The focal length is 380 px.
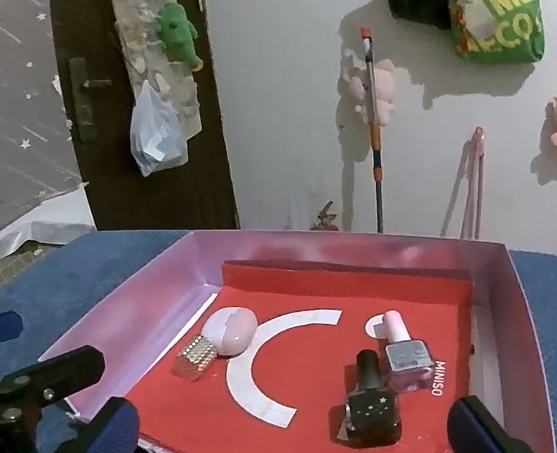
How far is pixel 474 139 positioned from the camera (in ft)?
4.070

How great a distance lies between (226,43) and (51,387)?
161.6 cm

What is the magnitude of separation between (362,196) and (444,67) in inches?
25.02

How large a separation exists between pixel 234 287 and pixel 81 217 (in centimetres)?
70.1

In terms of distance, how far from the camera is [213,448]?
21.4 cm

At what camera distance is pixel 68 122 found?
0.858 m

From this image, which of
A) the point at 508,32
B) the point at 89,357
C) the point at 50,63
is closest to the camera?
the point at 89,357

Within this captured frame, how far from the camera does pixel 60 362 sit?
0.444 ft

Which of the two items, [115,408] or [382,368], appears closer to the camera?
[115,408]

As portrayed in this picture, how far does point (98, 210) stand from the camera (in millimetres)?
1012

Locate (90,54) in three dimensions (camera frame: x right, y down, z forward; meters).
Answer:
(-0.556, -0.542, 0.948)

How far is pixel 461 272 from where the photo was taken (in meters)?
0.307

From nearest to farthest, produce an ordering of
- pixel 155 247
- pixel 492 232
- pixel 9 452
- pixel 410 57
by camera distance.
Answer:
pixel 9 452 < pixel 155 247 < pixel 410 57 < pixel 492 232

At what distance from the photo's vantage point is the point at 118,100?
1.079 m

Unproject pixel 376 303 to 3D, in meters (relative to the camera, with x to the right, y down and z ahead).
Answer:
(0.091, 0.070, 0.338)

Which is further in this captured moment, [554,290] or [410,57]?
[410,57]

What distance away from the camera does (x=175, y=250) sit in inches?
14.79

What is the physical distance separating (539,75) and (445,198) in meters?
0.640

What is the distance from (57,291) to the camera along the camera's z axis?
477 millimetres

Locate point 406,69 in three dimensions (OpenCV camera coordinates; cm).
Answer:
(46.1, -60.0, 125.7)

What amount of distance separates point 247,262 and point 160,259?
0.303ft

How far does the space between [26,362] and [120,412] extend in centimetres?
34.9

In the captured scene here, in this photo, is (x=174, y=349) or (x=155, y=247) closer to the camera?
(x=174, y=349)
